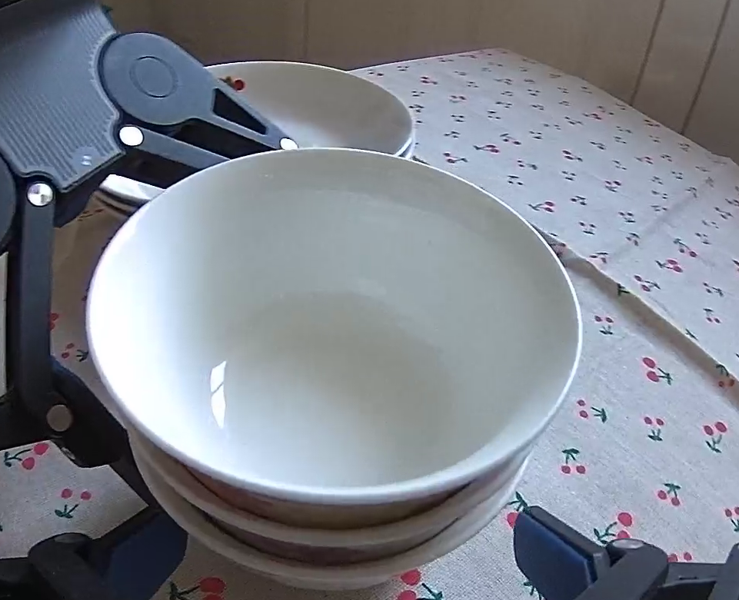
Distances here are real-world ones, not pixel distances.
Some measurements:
The segment joining the spot at (216, 138) and the spot at (630, 260) has a length of 9 inches.
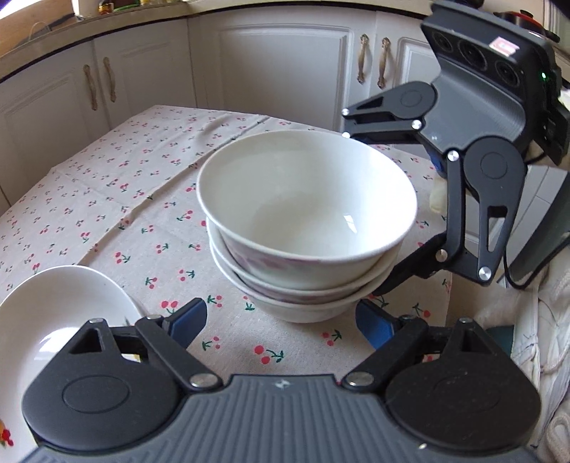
The segment joining the spot at (311, 293) and the spot at (371, 185) has a length of 3 inches.
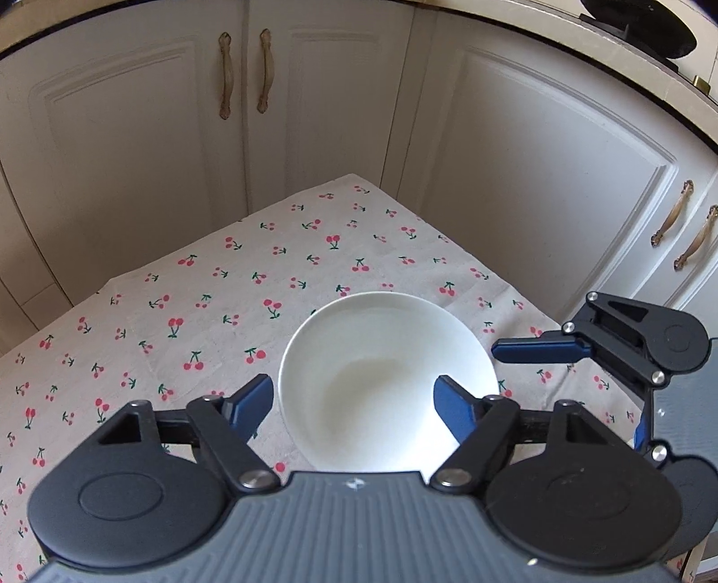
The segment joining the spot at (541, 186) and the spot at (189, 106) has a length of 24 inches.
